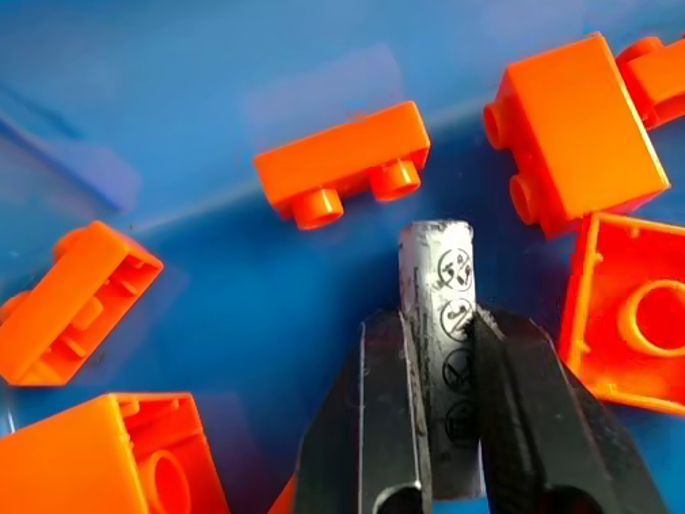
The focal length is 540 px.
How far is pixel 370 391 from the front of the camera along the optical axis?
0.232 ft

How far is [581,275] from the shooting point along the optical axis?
0.310 feet

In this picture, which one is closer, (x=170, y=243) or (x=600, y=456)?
(x=600, y=456)

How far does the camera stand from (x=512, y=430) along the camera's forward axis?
64 millimetres

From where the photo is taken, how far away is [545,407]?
2.55 inches

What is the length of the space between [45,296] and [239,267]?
39 mm

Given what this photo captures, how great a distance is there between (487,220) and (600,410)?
5.7 cm

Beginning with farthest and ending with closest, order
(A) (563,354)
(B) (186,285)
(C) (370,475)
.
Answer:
(B) (186,285) > (A) (563,354) > (C) (370,475)

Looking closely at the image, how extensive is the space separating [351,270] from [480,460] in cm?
4.9

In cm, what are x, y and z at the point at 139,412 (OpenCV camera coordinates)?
(-3.5, 2.7, 9.3)

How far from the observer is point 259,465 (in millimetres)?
113

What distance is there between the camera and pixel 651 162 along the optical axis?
3.82 inches

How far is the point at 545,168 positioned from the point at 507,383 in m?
0.05

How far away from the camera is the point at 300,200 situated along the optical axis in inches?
4.31

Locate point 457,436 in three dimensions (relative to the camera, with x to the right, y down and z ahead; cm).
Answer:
(2.0, 3.0, 8.9)

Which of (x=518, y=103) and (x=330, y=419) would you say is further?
(x=518, y=103)

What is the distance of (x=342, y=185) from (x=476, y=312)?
0.127 ft

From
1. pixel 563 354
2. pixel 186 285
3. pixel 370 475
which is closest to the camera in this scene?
pixel 370 475

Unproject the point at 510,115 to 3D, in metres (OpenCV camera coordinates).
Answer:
(0.034, -0.028, 0.107)

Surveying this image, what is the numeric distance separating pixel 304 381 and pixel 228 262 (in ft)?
0.10

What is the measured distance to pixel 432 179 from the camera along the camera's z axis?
0.12 metres

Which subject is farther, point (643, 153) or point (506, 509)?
point (643, 153)

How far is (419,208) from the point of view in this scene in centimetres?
11.9
